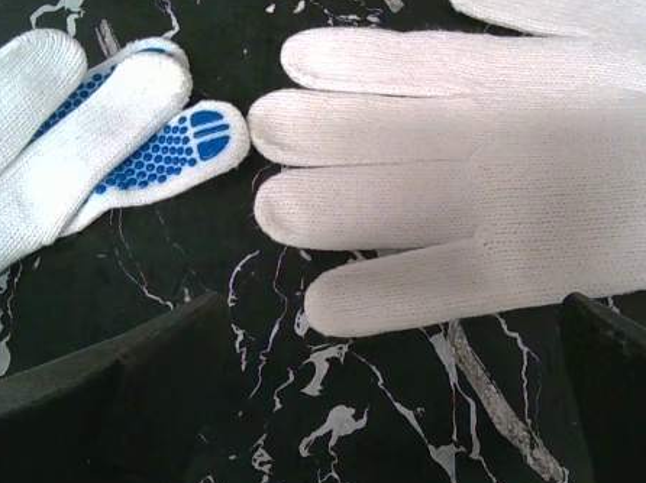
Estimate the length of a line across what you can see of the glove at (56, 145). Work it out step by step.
Real size ≈ 6.3 cm
Edge pixels: (6, 44), (93, 219)
Apparent size = √((93 - 6)² + (219 - 44)²) = 195 px
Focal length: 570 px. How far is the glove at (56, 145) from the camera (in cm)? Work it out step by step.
Distance = focal length × real size / apparent size = 570 × 6.3 / 195 = 18.4 cm
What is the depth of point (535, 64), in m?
0.212
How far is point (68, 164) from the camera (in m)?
0.194
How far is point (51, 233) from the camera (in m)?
0.192
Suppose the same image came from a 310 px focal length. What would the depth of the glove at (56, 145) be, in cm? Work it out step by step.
Distance = focal length × real size / apparent size = 310 × 6.3 / 195 = 10.0 cm
